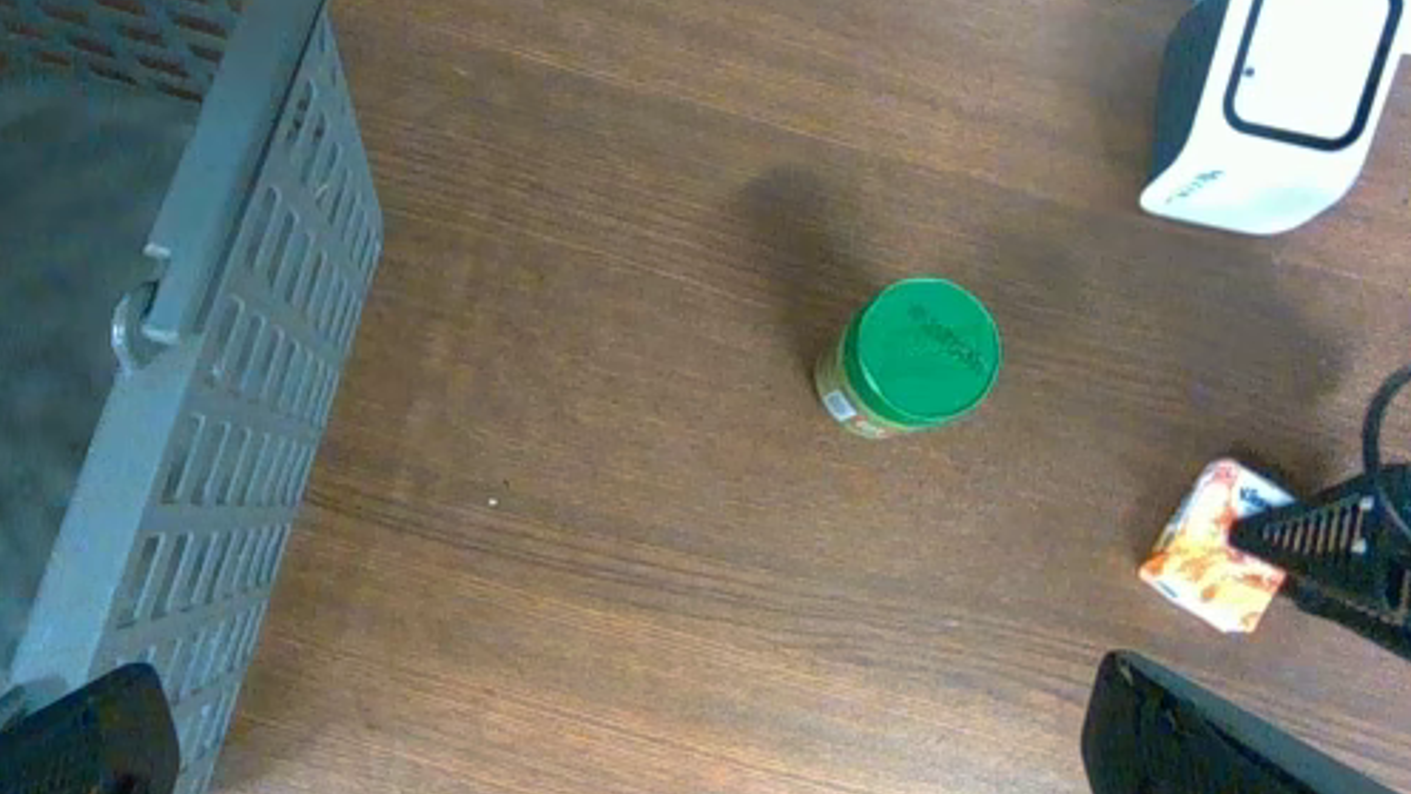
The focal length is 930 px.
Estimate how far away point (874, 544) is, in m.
0.49
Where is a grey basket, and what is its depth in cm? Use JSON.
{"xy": [55, 237], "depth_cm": 48.2}
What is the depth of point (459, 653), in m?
0.47
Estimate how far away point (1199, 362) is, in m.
0.52
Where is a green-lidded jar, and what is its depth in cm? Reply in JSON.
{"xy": [908, 368], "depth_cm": 42.0}
